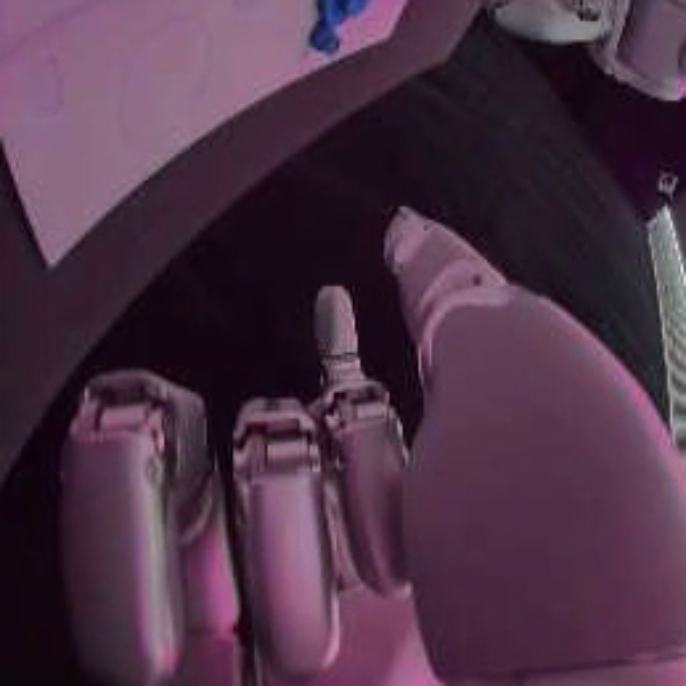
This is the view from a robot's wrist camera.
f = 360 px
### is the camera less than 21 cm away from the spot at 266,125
No.

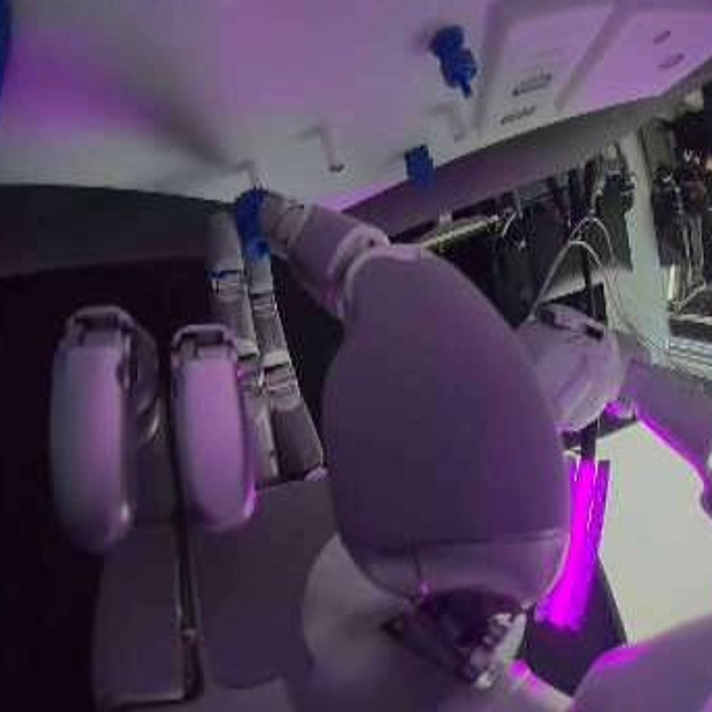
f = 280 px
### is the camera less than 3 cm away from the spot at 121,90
No.

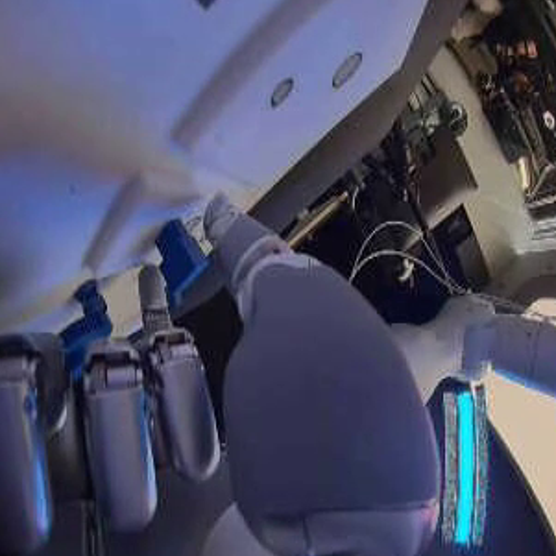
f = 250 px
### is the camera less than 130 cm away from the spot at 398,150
Yes.

